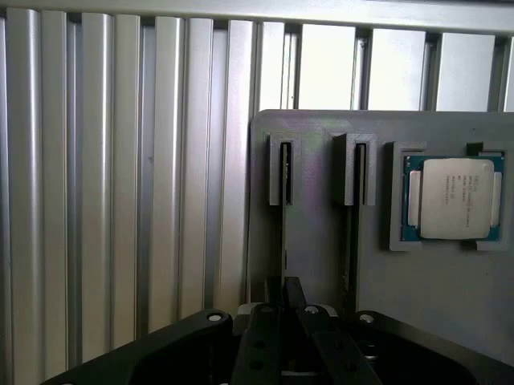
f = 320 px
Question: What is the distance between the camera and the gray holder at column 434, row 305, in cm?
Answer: Roughly 18 cm.

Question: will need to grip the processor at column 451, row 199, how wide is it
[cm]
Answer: Roughly 5 cm.

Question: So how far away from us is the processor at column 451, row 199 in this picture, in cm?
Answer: Roughly 16 cm.

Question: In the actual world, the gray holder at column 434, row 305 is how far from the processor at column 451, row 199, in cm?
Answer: Roughly 6 cm.

